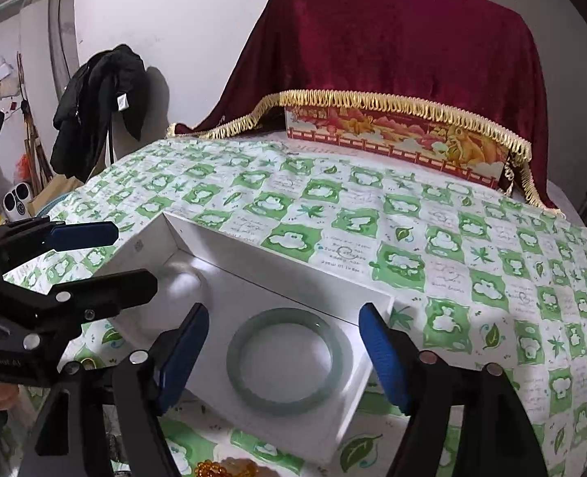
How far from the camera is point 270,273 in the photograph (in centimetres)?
16.8

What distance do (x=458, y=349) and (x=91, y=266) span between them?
1.115 ft

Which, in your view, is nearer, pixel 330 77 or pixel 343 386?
pixel 343 386

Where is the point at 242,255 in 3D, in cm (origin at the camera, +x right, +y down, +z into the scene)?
(-3.5, 1.2, 17.0)

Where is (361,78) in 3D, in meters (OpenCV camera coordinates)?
(0.105, -0.243, 0.317)

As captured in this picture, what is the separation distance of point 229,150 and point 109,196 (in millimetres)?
218

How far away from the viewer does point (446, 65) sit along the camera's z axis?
9.61 inches

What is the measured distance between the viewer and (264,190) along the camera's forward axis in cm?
29.1

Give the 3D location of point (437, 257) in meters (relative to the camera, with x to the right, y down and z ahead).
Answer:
(0.132, 0.017, 0.203)

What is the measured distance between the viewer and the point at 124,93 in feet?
2.099

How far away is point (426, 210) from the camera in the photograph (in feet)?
0.837

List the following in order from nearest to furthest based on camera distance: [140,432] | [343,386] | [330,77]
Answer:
[140,432] → [343,386] → [330,77]

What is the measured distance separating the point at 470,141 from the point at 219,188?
37.8 cm

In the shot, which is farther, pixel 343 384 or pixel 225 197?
pixel 225 197

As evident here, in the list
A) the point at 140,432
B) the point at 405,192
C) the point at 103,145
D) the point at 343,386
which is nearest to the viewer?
the point at 140,432

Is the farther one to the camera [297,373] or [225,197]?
[225,197]

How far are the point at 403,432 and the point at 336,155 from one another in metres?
0.345

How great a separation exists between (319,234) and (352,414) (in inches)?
6.36

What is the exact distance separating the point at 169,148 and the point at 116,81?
570 mm

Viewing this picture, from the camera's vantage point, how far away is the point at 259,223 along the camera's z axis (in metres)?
0.243

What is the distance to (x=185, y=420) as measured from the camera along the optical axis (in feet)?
0.363

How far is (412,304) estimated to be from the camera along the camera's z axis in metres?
0.169

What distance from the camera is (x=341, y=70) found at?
0.321 metres
